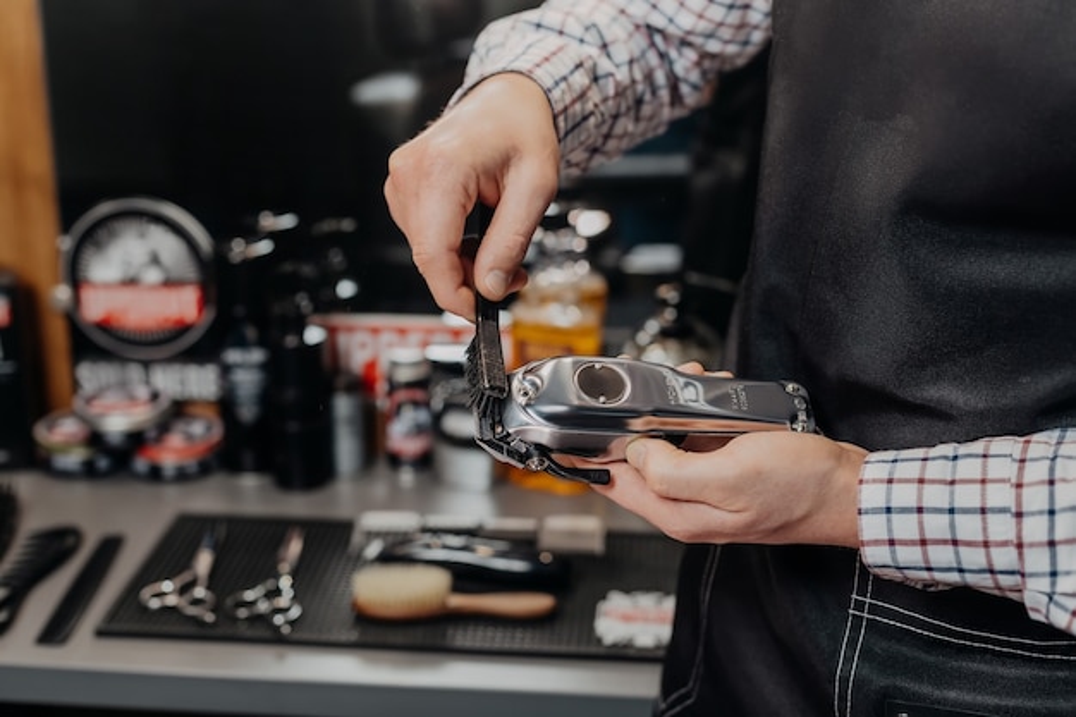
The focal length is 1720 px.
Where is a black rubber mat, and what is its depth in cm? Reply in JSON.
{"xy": [336, 592], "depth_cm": 127.0}
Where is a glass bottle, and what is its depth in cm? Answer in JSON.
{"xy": [559, 313], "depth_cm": 139.4}
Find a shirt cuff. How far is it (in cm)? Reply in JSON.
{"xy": [556, 86], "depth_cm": 100.7}
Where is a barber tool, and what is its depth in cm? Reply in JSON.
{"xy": [619, 411], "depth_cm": 91.3}
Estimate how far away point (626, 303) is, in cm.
147.9
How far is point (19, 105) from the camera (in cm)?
145.7
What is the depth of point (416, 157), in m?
0.959
